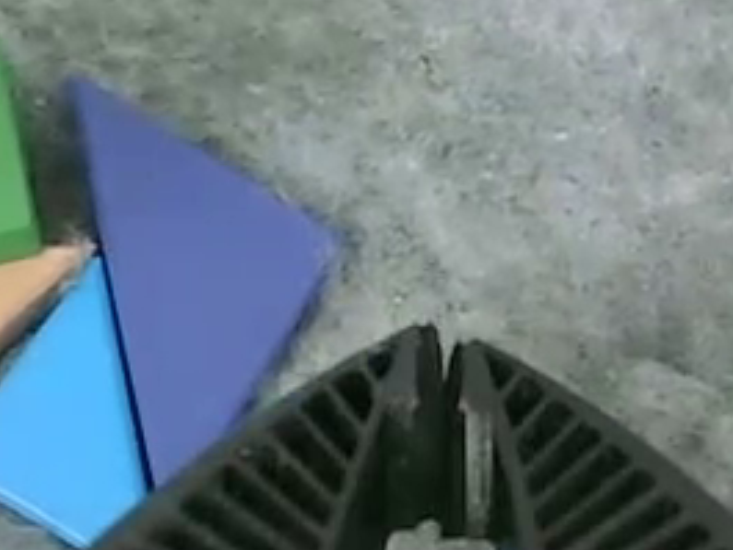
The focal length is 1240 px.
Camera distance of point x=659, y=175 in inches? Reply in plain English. That's 8.0 inches.
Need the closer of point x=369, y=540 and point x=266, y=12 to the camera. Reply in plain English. Closer: point x=369, y=540
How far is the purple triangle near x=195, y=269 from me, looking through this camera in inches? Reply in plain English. Maybe 7.3 inches.
